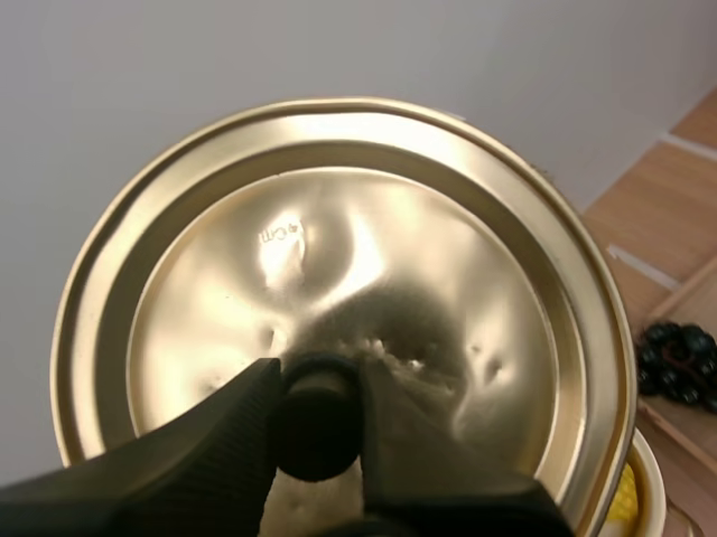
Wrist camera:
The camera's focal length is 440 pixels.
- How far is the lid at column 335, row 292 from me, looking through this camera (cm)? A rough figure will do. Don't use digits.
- Fourteen centimetres.
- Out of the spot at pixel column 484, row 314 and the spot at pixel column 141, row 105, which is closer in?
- The spot at pixel column 484, row 314.
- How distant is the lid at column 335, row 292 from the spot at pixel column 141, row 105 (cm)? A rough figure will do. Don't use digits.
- Twenty-three centimetres.
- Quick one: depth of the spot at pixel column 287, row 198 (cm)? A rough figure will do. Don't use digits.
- Fourteen centimetres.
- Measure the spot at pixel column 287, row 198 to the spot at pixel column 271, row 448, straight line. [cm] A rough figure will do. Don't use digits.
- Eight centimetres.
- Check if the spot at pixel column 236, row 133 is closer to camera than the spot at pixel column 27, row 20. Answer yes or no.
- Yes.
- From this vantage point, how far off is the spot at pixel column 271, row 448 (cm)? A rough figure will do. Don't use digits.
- Eleven centimetres.
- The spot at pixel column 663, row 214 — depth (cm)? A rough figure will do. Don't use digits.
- Fifty-six centimetres.
